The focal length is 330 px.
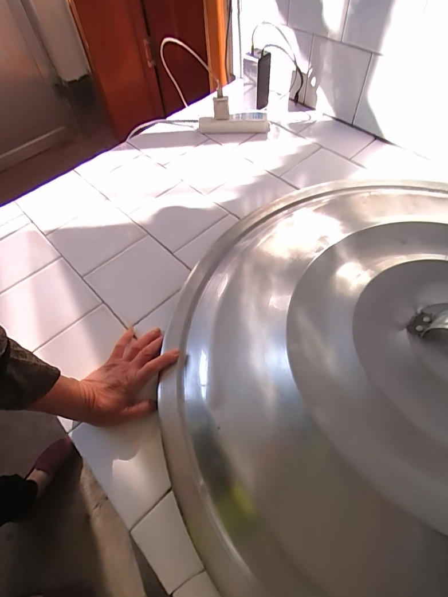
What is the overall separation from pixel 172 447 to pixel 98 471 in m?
0.104

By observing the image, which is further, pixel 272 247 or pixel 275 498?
pixel 272 247

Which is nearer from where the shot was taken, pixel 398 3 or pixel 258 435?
pixel 258 435

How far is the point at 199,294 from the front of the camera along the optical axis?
0.546 m

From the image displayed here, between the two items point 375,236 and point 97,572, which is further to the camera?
point 97,572

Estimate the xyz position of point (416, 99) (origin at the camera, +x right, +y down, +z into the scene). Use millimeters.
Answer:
(423, -438, 729)

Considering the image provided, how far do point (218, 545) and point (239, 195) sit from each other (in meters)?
0.620

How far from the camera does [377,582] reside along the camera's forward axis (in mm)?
320

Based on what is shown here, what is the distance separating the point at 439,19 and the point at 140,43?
6.067 ft

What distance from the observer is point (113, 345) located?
531 millimetres

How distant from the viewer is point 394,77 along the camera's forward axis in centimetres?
70.8

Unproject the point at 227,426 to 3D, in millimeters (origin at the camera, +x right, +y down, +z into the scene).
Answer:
(4, 159, 411)

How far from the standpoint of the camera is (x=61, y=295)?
60.2 centimetres

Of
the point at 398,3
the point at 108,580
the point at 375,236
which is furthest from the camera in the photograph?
the point at 108,580

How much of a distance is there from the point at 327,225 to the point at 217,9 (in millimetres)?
1016

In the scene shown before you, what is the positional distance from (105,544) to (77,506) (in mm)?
129

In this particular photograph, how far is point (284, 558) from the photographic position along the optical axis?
0.348 meters

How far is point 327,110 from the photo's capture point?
2.894ft

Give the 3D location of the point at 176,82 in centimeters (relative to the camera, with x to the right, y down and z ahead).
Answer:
(-12.9, -58.8, 90.2)

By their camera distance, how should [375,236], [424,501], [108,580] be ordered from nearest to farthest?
[424,501] → [375,236] → [108,580]

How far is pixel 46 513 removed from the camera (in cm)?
91.6

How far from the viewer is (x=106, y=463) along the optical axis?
43.4cm

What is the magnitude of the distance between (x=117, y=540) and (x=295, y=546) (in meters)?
0.751
